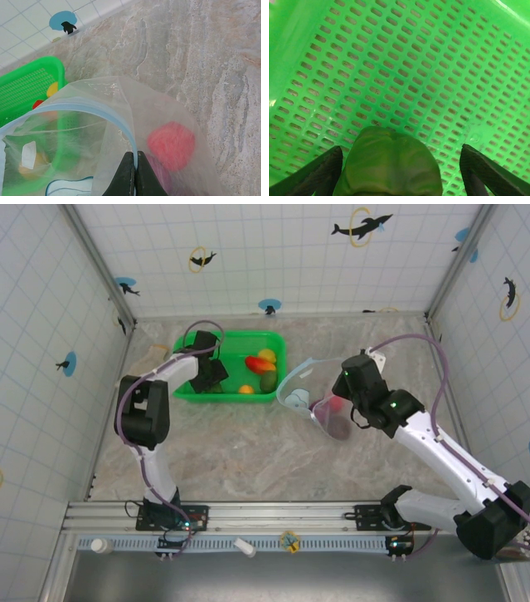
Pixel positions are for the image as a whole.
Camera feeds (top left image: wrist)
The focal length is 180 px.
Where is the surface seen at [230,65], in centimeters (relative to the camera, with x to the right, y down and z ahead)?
(18.5, -6.0, 32.6)

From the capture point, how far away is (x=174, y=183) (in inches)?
11.26

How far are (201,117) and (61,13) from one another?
1.593 feet

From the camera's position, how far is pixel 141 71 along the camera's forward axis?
39.4cm

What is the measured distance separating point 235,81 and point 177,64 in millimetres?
112

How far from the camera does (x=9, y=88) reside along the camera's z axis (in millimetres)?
436

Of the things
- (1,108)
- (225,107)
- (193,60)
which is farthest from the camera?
(1,108)

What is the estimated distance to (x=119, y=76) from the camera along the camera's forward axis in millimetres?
412

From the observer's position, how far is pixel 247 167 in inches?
10.22

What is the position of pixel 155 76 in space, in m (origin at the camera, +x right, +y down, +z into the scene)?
(0.053, -0.045, 0.377)

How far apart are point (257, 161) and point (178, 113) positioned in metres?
0.137

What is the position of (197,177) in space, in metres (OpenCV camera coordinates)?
(0.106, 0.125, 0.279)

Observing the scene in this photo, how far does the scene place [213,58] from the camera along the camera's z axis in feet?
1.125

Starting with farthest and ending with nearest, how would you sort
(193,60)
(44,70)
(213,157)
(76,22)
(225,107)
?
(76,22) > (44,70) > (193,60) > (225,107) > (213,157)

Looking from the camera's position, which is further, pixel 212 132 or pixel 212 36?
pixel 212 36

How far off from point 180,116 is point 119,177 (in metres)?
0.275

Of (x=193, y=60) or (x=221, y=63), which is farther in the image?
(x=193, y=60)

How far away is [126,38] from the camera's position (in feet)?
1.478

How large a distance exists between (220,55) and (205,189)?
239 millimetres

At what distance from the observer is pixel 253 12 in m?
0.348

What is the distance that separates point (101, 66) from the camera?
1.462 feet

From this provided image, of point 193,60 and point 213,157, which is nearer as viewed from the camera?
point 213,157

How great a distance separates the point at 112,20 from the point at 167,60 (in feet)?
0.729
